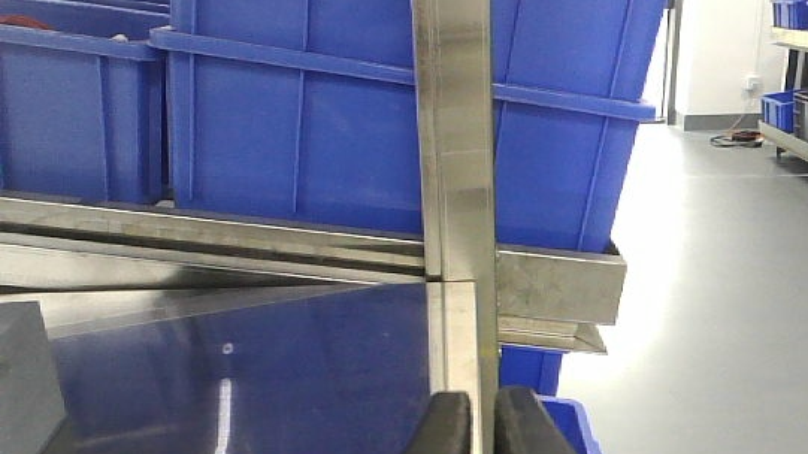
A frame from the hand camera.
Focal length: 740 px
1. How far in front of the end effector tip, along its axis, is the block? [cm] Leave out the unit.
26.2
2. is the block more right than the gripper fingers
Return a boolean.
false
